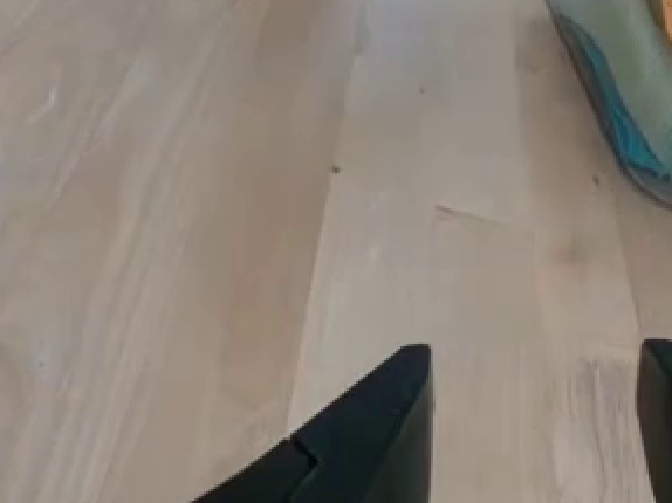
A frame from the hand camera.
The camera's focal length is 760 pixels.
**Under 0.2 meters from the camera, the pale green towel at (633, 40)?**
No.

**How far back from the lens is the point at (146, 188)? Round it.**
0.30 meters.

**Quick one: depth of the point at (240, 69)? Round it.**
0.36 meters.

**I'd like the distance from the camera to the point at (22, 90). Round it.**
0.32 meters.

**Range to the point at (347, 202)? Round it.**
0.32 meters.

